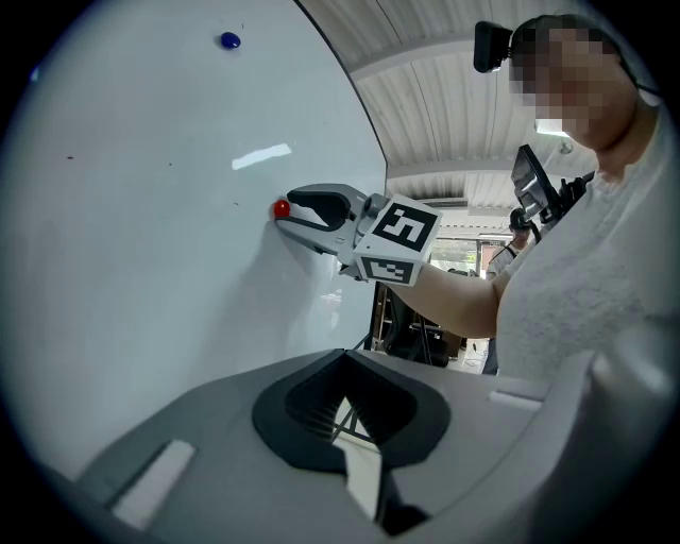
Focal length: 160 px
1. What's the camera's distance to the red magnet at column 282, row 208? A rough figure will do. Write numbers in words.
eight inches
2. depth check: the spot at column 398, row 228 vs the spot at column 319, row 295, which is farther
the spot at column 319, row 295
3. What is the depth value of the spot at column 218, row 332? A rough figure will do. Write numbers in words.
six inches
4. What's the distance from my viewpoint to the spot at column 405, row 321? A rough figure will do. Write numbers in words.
fifty-one inches
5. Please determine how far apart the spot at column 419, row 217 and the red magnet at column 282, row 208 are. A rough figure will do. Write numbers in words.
seven inches
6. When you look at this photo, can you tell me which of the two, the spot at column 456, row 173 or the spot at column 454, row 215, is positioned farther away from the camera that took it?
the spot at column 454, row 215
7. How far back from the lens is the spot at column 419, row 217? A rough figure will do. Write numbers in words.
six inches
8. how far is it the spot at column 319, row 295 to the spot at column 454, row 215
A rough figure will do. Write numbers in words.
one hundred sixty-two inches
